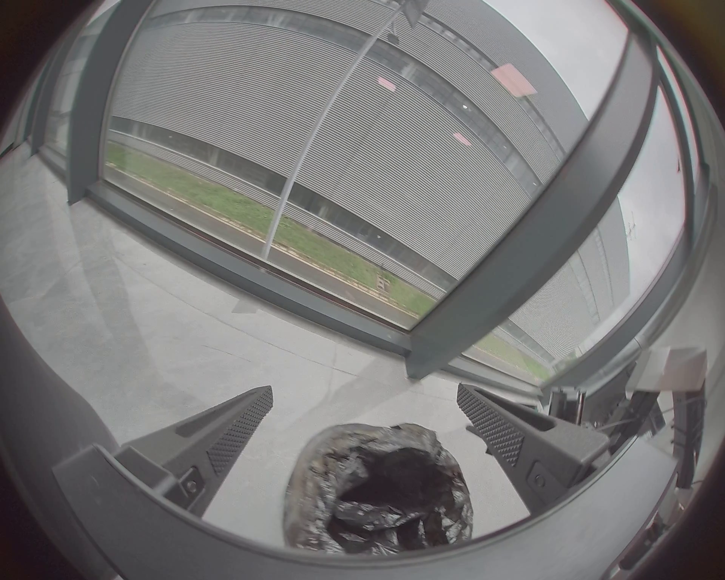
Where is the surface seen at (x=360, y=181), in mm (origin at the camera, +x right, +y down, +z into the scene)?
(-6, -260, 426)

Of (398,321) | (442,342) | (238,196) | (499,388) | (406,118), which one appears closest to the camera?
(406,118)

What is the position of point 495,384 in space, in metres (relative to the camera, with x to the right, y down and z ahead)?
(0.696, 0.493, 0.838)

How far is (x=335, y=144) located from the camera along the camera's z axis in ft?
1.232

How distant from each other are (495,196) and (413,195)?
0.739 feet

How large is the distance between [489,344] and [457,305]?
0.423 metres

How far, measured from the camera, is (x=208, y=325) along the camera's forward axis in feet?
1.259

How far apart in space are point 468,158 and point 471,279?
33.3cm

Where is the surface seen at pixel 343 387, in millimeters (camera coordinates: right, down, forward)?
(-52, 251, 475)

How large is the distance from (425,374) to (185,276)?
782mm

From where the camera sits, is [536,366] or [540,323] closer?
[540,323]

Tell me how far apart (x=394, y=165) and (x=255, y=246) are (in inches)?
17.21

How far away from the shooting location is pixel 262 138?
35.7 cm

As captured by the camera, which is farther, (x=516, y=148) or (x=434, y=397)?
(x=434, y=397)

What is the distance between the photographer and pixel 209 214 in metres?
0.459

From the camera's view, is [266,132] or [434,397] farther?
[434,397]

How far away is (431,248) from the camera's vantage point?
521mm

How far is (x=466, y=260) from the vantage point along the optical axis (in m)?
0.535

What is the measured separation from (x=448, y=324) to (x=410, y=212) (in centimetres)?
33.9

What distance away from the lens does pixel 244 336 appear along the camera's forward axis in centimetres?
42.3

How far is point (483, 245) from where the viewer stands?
0.503m

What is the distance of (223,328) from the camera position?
40.4 cm

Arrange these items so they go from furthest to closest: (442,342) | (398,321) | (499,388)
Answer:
(499,388), (398,321), (442,342)
